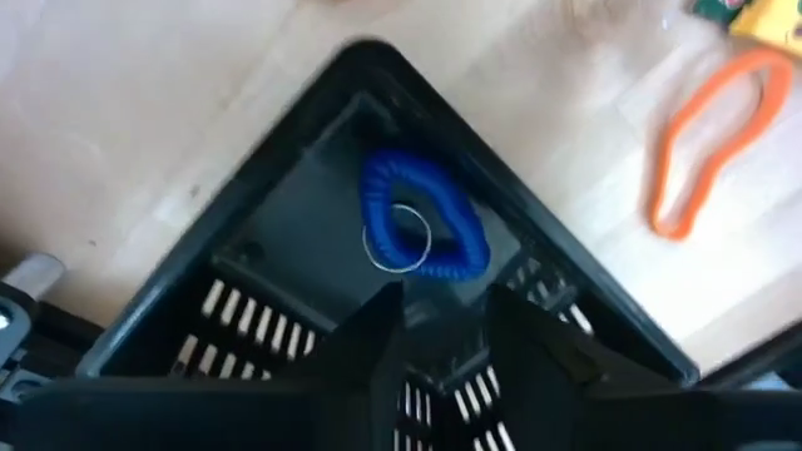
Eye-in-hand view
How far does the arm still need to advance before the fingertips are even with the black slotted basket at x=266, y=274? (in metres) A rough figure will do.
Roughly 0.04 m ahead of the tips.
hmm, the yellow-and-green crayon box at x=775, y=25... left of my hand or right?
Going by the photo, right.
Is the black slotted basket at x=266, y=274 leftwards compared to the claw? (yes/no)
yes
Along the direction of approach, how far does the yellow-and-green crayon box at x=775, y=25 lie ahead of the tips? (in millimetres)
Roughly 36 mm ahead of the tips.
